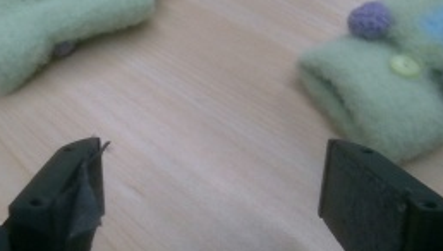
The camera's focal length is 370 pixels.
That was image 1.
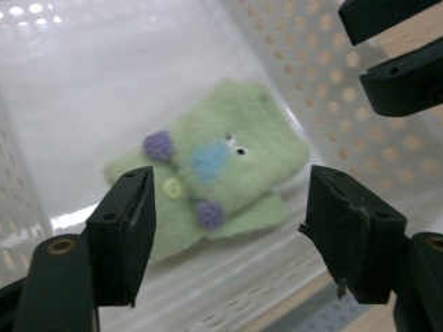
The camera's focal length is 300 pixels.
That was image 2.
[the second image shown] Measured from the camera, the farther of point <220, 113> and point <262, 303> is point <220, 113>.
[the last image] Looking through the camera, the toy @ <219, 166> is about 16.0 centimetres away.
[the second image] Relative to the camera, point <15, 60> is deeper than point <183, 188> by 4.1 centimetres.
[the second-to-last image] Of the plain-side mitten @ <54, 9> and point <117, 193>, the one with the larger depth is the plain-side mitten @ <54, 9>.
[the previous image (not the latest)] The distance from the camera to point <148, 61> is 17.8 centimetres.
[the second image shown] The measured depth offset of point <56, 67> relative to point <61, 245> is 14.0 centimetres.
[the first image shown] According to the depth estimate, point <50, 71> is 17.5 centimetres from the camera.
